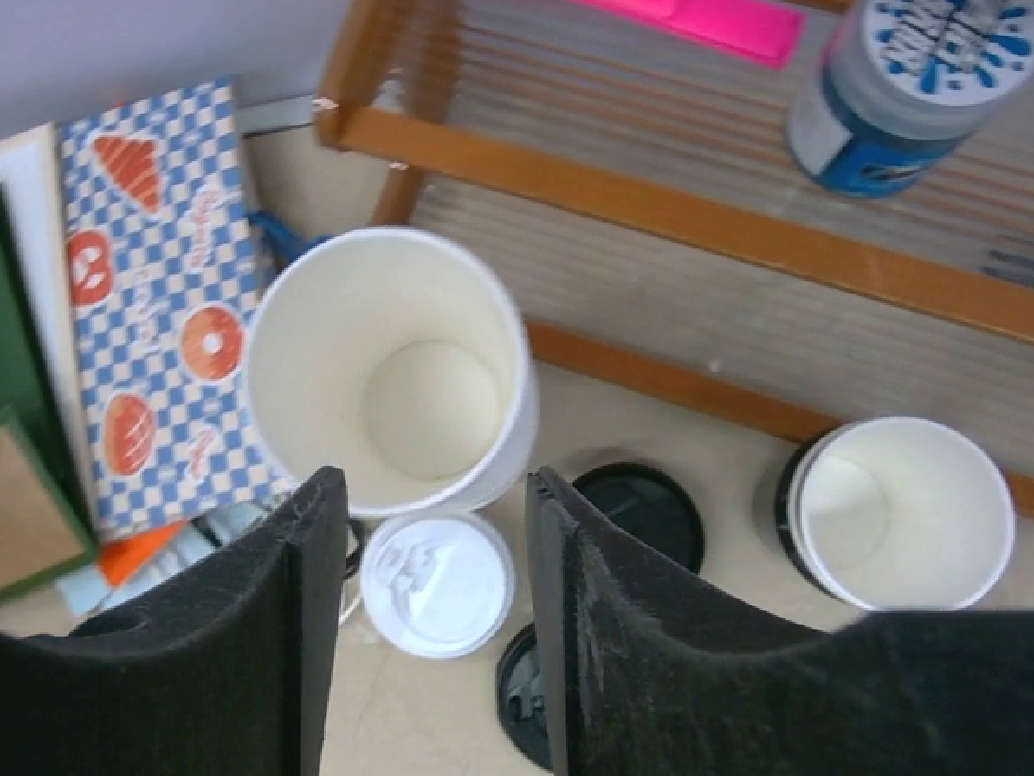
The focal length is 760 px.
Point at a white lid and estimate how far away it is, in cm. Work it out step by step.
Pixel: (437, 575)
Edges: (362, 587), (513, 587)
Size in the image = 513 - 362 = 151 px
Actual size: about 8.5 cm
Distance from the camera = focal length * actual size / size in the image = 760 * 8.5 / 151 = 42.8 cm
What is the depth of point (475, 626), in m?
0.43
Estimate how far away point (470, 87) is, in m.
0.50
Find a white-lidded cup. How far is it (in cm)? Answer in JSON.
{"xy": [891, 510], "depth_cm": 39.9}
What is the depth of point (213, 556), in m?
0.10
